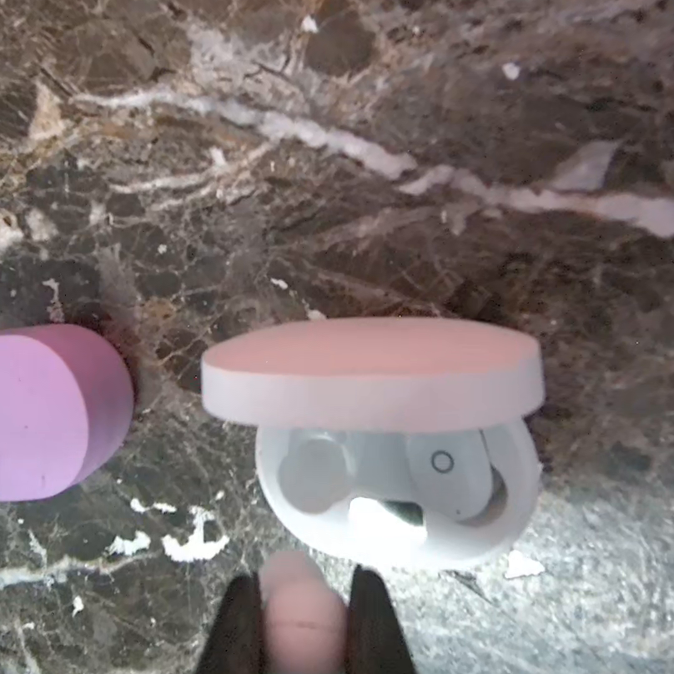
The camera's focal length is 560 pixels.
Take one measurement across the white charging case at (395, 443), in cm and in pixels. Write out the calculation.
Actual size ≈ 5.8 cm
Edges: (256, 443), (532, 443)
Size in the image = 532 - 256 = 276 px
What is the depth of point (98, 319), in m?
0.160
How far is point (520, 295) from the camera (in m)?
0.122
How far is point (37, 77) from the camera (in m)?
0.158
